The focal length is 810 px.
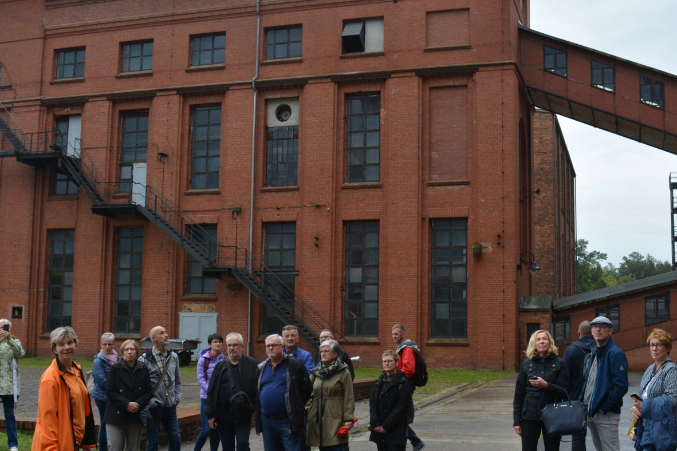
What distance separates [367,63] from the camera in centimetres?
3177

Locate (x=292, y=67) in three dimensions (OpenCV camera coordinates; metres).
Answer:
(-1.82, -6.29, 32.83)

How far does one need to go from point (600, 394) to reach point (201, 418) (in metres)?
5.52

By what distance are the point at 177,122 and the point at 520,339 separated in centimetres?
1643

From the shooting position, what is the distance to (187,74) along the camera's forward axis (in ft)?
113

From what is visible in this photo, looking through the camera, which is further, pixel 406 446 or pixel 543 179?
pixel 543 179

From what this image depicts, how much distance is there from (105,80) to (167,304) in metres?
10.2

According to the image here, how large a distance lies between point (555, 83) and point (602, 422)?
25560 millimetres

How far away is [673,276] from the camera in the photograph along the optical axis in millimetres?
29026

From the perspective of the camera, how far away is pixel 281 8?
33232 millimetres

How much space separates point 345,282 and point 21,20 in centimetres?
1946

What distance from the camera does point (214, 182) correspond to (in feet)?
111

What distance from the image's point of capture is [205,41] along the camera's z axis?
34.6 metres

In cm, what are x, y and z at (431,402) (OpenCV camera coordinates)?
(204, 390, 1772)

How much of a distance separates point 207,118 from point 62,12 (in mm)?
8731

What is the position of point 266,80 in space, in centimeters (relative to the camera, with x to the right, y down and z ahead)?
(-285, -580, 3294)

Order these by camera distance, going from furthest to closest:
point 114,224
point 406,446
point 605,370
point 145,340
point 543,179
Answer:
1. point 543,179
2. point 114,224
3. point 145,340
4. point 406,446
5. point 605,370

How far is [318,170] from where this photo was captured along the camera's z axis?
104 feet

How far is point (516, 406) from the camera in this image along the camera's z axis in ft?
24.1

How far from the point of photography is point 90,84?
35820mm

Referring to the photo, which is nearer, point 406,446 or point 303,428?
point 303,428

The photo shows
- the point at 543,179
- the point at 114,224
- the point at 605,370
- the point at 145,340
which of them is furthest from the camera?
the point at 543,179

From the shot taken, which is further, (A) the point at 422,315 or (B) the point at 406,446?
(A) the point at 422,315
